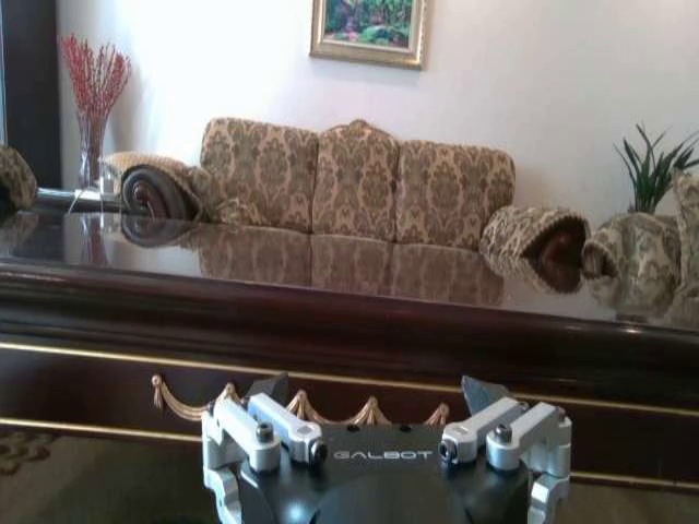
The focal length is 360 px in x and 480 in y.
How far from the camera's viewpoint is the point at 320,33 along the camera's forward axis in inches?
99.37

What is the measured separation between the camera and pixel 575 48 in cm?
252.5

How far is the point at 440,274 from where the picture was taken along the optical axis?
2.531ft

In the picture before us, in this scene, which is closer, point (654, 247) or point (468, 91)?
point (654, 247)

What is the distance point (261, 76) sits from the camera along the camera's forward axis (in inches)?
101.13

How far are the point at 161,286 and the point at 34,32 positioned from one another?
2858mm

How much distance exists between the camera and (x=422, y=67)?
2.550 meters

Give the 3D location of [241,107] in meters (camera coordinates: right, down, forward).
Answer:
(-0.814, -0.879, 2.583)

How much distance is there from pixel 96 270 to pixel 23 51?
2694 mm

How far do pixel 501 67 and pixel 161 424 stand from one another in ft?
8.916

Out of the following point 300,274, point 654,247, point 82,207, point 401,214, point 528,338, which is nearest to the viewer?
point 528,338

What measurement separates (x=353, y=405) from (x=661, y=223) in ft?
4.996

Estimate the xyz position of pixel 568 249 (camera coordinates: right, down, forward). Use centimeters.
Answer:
(103.7, -6.8, 171.0)

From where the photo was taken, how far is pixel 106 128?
102.72 inches

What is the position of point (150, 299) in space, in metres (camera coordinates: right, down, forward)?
(-0.301, 0.035, 0.524)

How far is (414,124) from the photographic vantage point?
2584 millimetres

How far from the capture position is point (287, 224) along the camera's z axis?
88.03 inches

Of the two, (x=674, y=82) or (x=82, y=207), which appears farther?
(x=674, y=82)

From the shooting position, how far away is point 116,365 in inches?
22.19

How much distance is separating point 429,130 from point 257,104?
4.143ft

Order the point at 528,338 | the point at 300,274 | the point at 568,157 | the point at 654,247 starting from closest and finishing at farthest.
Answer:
the point at 528,338 → the point at 300,274 → the point at 654,247 → the point at 568,157

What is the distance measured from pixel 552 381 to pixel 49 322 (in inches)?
31.21
